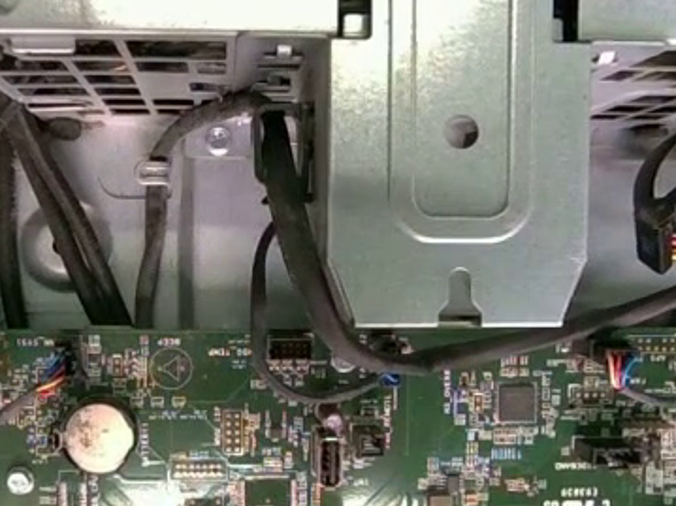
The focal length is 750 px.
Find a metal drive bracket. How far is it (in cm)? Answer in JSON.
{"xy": [454, 121], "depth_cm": 13.5}
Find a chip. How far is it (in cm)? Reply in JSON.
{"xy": [518, 397], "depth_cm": 22.1}
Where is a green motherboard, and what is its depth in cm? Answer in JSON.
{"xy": [505, 488], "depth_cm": 22.3}
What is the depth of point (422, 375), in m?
0.22
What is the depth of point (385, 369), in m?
0.18
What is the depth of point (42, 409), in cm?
21.6
